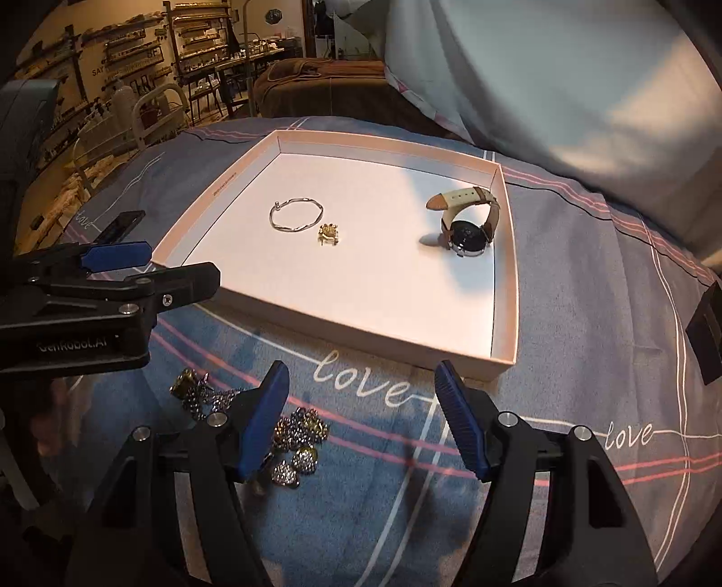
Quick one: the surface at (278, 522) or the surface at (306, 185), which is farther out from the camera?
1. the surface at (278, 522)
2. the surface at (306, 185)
2
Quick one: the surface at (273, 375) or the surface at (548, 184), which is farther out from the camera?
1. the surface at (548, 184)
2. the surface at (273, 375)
1
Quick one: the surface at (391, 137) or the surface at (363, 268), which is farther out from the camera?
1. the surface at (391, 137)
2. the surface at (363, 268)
1
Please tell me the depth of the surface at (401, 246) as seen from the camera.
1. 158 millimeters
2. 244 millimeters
2
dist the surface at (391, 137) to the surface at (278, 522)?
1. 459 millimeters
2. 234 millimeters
1
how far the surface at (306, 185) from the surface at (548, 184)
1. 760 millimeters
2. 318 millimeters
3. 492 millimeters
2
